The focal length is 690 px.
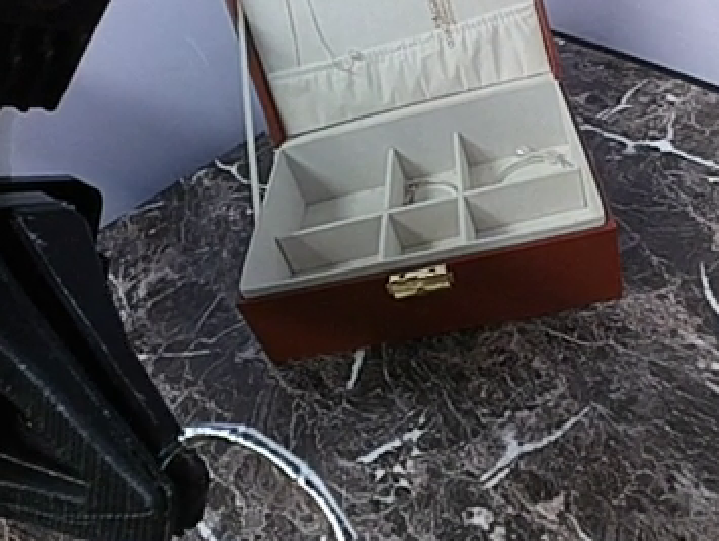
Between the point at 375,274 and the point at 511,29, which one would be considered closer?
the point at 375,274

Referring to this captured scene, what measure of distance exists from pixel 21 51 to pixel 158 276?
1.514 ft

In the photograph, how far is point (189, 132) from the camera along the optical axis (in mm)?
730

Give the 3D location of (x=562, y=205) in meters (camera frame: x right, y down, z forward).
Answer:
(0.138, -0.043, 0.457)

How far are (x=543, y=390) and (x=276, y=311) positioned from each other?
166 mm

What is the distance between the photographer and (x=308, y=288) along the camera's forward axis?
0.412 m

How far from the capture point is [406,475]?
0.363 meters

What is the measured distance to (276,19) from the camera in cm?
51.4

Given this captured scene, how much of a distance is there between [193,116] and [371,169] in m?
0.271

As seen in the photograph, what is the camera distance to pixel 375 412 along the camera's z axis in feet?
1.318

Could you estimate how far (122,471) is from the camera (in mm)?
113

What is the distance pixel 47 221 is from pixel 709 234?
39.7 centimetres

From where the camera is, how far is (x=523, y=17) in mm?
487

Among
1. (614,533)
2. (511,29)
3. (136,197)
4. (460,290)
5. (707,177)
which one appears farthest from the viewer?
(136,197)

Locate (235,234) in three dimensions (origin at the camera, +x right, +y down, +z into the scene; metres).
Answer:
(-0.106, -0.031, 0.588)

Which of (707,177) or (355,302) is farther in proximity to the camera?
(707,177)

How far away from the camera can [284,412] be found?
424 millimetres

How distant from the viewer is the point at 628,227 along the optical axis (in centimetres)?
44.0

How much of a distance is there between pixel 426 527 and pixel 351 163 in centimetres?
30.4

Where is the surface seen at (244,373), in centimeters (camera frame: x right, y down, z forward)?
(-7.7, 7.0, 45.9)

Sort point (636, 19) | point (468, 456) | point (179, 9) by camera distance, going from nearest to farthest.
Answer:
point (468, 456) → point (636, 19) → point (179, 9)

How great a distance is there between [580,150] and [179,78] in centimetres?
44.9

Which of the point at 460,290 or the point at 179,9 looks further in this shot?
the point at 179,9
